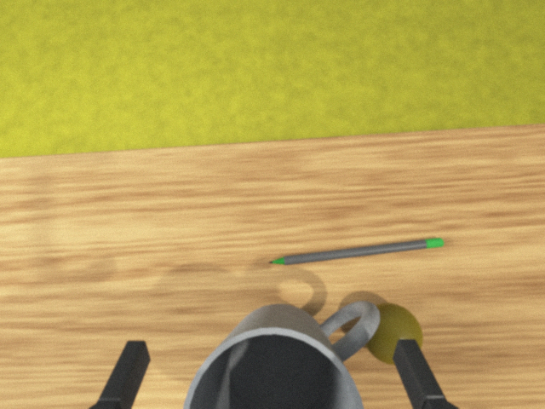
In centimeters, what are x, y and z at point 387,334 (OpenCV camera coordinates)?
(7.9, 8.9, 20.0)

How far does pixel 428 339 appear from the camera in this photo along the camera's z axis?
0.235 m

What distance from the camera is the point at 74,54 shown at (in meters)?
1.433

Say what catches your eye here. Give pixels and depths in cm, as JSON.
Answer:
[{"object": "ball", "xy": [392, 331], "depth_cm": 20.0}, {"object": "pen", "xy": [359, 251], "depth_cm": 24.5}, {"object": "mug", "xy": [284, 361], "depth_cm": 23.3}]

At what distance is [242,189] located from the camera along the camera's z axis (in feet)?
0.890

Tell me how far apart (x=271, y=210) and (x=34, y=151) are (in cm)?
153.5

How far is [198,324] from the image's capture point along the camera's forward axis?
0.811 ft

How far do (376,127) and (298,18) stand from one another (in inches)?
26.36

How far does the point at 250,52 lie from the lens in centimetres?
138.3

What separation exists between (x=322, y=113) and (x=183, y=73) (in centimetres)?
68.1

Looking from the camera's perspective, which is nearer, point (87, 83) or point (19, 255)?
point (19, 255)

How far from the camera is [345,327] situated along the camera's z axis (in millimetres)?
240

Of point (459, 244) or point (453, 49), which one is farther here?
point (453, 49)

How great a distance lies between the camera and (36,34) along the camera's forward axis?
1.472 m

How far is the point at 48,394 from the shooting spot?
241 millimetres

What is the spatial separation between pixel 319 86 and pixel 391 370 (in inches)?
50.59

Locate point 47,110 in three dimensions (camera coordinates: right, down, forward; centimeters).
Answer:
(-105.8, -44.2, 137.1)
